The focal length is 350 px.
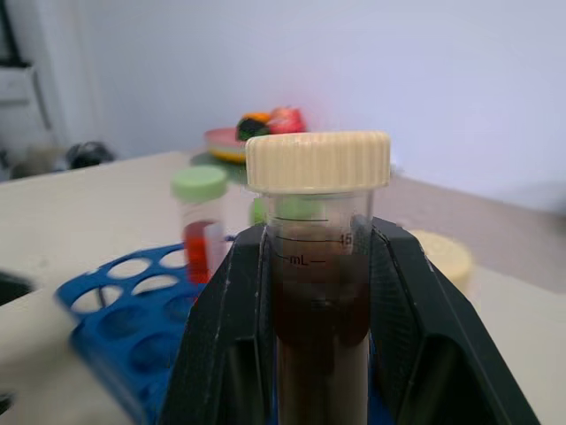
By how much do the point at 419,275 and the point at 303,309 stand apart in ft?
0.089

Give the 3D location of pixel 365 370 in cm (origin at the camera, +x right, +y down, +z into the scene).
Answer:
(2.3, 4.1, 9.0)

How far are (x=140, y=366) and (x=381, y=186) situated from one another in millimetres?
153

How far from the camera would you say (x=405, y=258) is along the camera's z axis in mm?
73

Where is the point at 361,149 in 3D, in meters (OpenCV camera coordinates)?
(0.017, -0.013, 0.072)

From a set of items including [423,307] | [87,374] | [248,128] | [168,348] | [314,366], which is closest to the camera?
[423,307]

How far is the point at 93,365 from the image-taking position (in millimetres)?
225

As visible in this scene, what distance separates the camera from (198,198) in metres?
0.209

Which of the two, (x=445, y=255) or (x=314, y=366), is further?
(x=445, y=255)

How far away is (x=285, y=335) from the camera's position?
0.084m

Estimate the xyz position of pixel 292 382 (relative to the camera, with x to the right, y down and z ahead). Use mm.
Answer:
(4, 43, 87)

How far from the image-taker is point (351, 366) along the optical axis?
85 millimetres

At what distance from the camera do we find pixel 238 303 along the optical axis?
6.3cm

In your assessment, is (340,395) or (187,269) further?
(187,269)

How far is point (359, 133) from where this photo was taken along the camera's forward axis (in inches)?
2.86

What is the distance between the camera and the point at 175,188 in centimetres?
21.0

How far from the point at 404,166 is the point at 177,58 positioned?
0.653 meters

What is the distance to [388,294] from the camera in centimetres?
7.3

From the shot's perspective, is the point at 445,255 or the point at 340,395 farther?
the point at 445,255

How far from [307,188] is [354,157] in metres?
0.011

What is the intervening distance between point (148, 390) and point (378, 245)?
13.2 cm

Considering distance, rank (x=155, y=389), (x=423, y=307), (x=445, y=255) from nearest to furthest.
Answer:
1. (x=423, y=307)
2. (x=445, y=255)
3. (x=155, y=389)

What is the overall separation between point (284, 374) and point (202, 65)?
34.55 inches
